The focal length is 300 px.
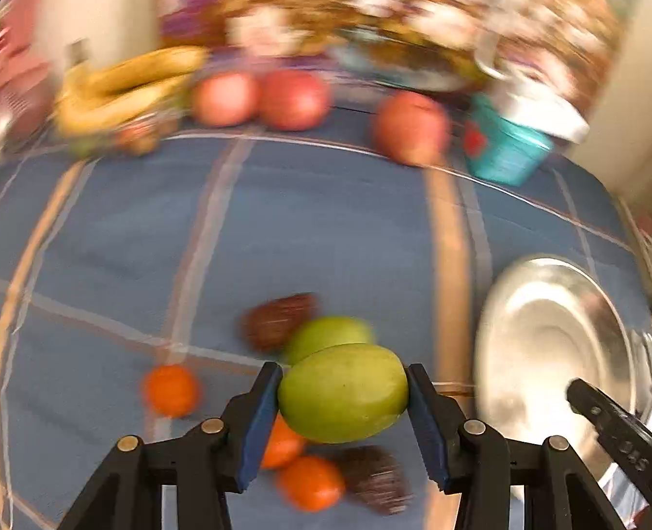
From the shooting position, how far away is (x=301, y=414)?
93 mm

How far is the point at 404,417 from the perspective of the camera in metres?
0.175

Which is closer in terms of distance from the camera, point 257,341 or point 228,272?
point 257,341

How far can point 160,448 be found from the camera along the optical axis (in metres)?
0.064

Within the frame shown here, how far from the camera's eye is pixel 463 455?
0.201ft

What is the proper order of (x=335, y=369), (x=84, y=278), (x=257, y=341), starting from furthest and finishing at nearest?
(x=84, y=278), (x=257, y=341), (x=335, y=369)

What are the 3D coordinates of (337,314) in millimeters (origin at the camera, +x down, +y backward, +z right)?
(35, -204, 8)

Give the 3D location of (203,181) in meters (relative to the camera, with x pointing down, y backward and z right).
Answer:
(-0.078, -0.248, -0.112)

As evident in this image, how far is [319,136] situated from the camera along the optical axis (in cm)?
29.3

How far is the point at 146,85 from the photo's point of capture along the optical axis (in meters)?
0.234

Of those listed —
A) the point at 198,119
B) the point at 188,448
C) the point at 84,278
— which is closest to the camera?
the point at 188,448

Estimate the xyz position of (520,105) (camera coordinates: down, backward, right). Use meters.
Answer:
(-0.157, -0.209, 0.181)

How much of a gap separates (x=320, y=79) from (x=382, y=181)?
0.440 feet

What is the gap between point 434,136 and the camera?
0.251 meters

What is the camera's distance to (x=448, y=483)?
0.182ft

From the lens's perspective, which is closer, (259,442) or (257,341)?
(259,442)

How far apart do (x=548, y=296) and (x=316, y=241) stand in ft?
0.737

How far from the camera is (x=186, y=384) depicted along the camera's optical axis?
153 millimetres

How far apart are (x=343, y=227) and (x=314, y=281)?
0.171ft

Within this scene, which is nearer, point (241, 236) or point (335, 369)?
point (335, 369)

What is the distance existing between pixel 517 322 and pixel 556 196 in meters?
0.234

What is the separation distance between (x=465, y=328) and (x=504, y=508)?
18.4 centimetres

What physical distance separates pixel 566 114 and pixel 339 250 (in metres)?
0.288
